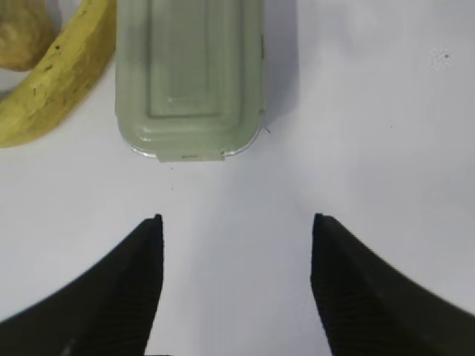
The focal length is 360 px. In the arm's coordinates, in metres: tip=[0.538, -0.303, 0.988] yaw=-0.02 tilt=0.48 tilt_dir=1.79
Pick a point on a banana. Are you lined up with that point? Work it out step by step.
Banana: at (78, 55)
Where the gripper would land: (257, 202)
Offset right in the picture ≈ -0.137 m
Offset up in the picture ≈ 0.116 m
Picture right, in the arm's axes = (cos(yaw), sin(yaw)) = (cos(-0.02), sin(-0.02)) = (1.000, -0.020)
Picture up, in the arm's axes = (-sin(yaw), cos(yaw)) = (0.020, 1.000)
Move = offset right · picture right + offset up · picture up = -0.137 · (1.000, -0.020) + 0.116 · (0.020, 1.000) = (-0.135, 0.119) m
New position = tip + move = (0.538, -0.303) + (-0.135, 0.119) = (0.403, -0.184) m
Distance to move = √((-0.135)² + 0.119²) = 0.180 m
Lined up (within 0.02 m)? 0.180 ≥ 0.02, so no
